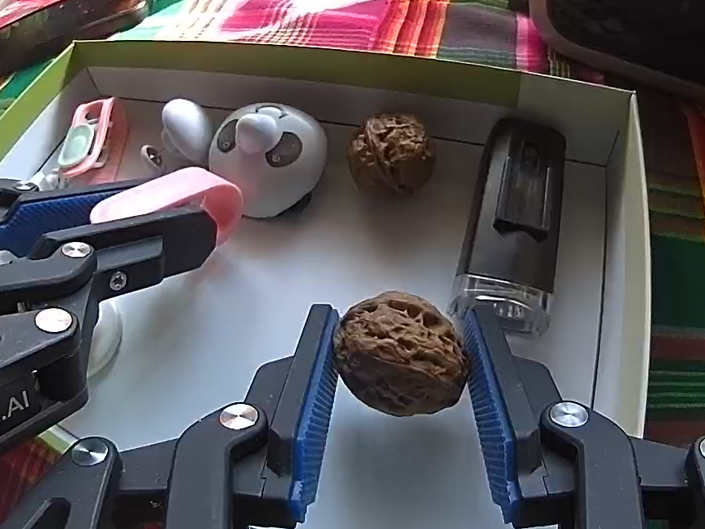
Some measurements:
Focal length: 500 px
Q: To move the view from the walnut over to the panda-face gadget, should the frame pan left or right?
A: Left.
Q: From the camera's view, the panda-face gadget is not on which side of the walnut: right or left?
A: Right.
